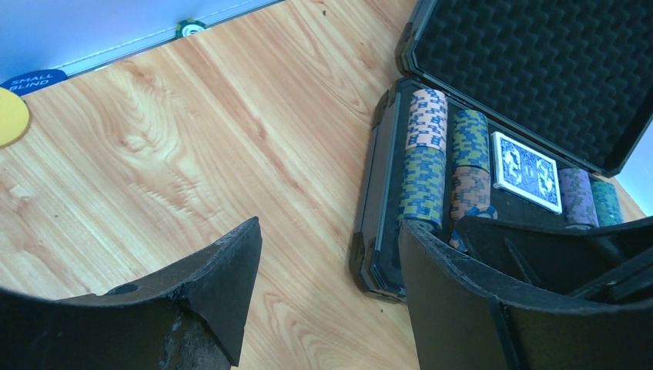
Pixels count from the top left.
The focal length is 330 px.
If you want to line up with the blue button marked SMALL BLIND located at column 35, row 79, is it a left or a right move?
left

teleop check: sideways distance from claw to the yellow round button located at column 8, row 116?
21.7 cm left

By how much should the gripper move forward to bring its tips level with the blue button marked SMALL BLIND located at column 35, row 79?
approx. 14.6 cm

